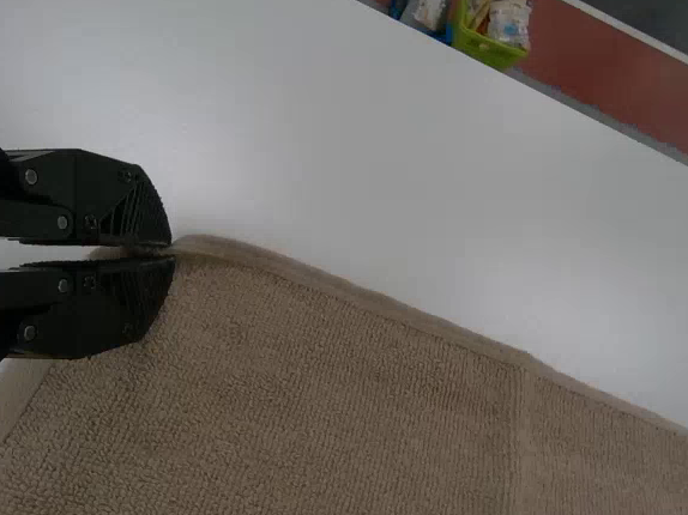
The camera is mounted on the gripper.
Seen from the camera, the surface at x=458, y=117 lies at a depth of 31.3 centimetres.
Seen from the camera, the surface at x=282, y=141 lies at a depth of 25.7 centimetres.
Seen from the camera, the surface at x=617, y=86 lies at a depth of 215.1 centimetres.
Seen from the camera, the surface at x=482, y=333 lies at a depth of 23.6 centimetres.
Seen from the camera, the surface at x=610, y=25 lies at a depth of 246.8 centimetres.
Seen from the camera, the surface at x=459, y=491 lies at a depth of 19.4 centimetres.
